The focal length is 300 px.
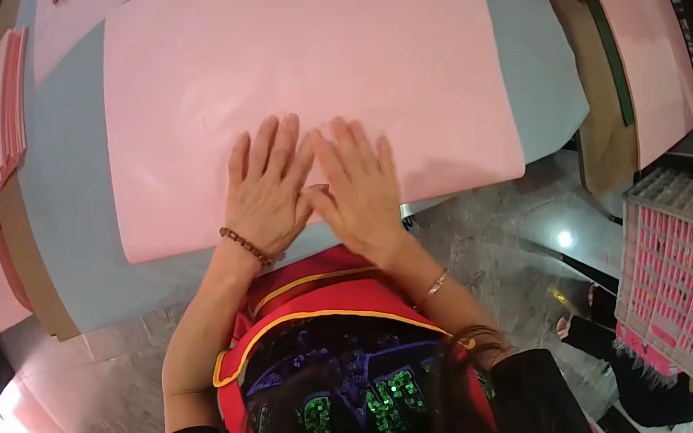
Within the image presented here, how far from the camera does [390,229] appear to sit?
0.313 meters

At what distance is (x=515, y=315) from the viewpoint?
3.656 ft

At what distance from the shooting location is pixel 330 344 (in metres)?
0.220

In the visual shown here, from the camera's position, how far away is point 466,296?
1.093 ft

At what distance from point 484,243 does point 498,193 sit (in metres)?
0.192

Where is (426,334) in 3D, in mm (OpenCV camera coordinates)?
(62, 92, 210)

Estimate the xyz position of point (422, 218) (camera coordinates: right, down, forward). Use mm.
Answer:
(244, 6, 930)

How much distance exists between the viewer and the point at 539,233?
1004mm

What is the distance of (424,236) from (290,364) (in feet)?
2.599

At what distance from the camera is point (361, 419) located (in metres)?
0.174

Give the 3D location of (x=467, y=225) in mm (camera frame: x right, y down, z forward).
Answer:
(412, 28, 948)

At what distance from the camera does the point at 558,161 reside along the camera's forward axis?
3.087 feet

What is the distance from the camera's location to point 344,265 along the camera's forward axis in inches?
14.82

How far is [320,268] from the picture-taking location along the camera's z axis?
37.9 cm
